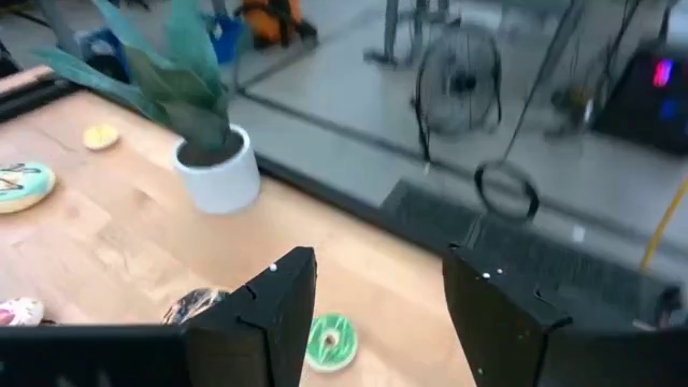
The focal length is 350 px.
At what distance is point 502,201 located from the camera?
1543 millimetres

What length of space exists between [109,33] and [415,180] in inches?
103.42

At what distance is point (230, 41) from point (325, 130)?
1.29 meters

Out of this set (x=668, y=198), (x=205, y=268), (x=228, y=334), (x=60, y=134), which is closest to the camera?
(x=228, y=334)

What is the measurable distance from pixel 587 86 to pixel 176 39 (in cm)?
258.2

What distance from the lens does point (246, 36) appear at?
109.97 inches

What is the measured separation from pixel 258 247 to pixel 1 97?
2.025ft

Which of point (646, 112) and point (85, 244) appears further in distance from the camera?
point (646, 112)

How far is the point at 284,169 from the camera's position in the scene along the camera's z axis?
1.553ft

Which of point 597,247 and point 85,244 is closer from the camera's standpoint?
point 85,244

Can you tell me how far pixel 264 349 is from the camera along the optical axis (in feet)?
0.19

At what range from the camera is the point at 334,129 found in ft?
6.60

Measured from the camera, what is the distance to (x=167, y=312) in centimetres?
34.9

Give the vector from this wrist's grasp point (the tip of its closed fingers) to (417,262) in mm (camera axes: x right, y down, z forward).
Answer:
(66, 53, 273)

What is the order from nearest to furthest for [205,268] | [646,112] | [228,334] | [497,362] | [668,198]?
[228,334], [497,362], [205,268], [668,198], [646,112]

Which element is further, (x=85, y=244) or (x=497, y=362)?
(x=85, y=244)

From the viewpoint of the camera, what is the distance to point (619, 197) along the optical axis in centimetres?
159.7

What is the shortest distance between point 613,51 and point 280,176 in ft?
8.63

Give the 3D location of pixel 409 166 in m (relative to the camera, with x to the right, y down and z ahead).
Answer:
(0.312, -0.157, 1.768)

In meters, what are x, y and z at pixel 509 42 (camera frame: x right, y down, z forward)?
(1.160, -1.110, 2.491)

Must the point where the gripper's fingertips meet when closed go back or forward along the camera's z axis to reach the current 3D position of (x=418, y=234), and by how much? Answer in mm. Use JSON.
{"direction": "forward", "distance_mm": 285}

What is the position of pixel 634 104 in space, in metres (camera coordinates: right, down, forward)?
(1.517, -0.488, 1.829)

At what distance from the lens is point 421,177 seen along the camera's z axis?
170.0 centimetres

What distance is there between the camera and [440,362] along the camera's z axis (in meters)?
0.31

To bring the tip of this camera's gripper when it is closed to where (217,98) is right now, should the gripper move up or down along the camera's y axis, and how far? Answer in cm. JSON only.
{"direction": "up", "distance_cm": 11.7}

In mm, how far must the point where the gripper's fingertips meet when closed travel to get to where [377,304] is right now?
257

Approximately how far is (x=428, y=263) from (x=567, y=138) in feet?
6.40
